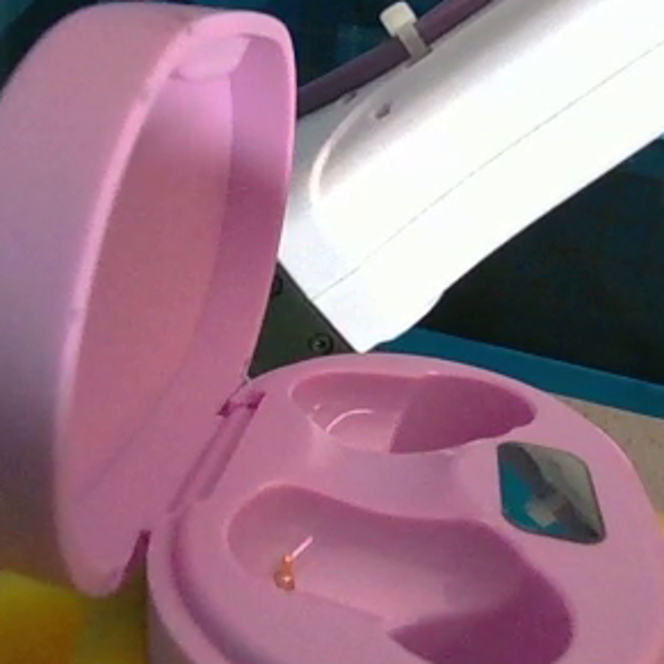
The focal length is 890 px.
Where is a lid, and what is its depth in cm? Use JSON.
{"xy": [92, 448], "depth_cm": 6.4}
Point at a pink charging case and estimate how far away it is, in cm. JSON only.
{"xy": [407, 571], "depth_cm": 6.6}
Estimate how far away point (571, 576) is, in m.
0.062
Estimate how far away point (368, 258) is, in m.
0.228
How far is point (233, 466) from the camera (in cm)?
7.0
